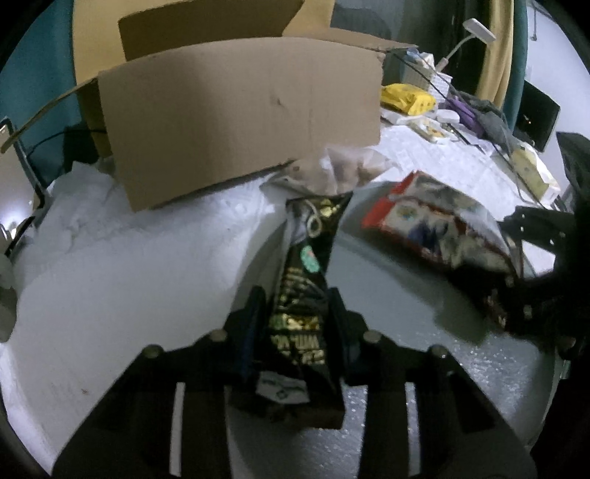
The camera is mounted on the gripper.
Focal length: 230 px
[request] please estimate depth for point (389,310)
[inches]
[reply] 4.8 in.
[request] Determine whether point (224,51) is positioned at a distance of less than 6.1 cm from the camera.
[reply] No.
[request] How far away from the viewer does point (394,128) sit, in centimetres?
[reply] 30.9 cm.
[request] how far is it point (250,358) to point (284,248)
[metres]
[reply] 0.055 m.
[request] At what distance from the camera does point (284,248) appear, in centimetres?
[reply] 11.1 cm.
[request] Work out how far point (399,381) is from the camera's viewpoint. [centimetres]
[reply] 5.2 cm.
